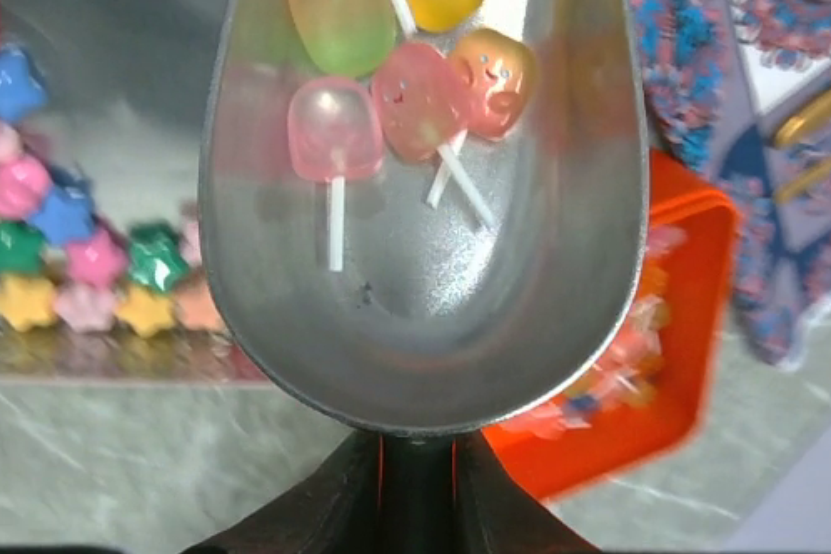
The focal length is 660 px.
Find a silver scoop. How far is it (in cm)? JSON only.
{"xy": [453, 322], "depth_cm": 13.0}
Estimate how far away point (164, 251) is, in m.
0.261
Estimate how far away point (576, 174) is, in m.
0.125
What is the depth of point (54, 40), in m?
0.215
